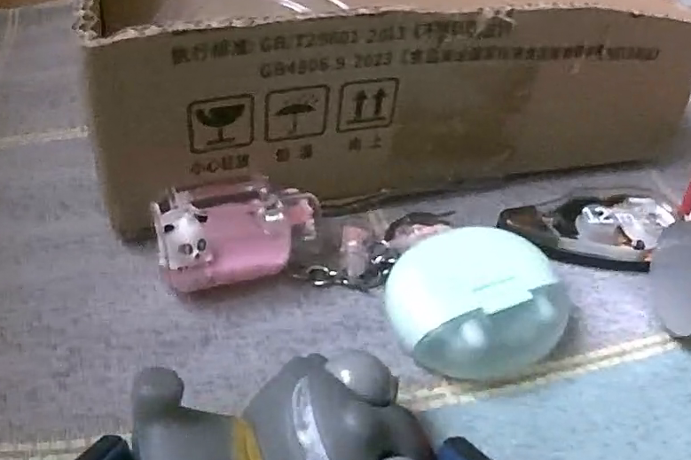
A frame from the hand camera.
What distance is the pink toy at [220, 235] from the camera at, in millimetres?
199 millimetres.
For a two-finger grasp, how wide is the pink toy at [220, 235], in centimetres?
3.1 centimetres.
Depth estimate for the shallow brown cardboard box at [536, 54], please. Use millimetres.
208 millimetres.
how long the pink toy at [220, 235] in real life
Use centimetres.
5.0 centimetres.
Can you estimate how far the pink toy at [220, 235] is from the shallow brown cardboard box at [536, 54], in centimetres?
12.6 centimetres.
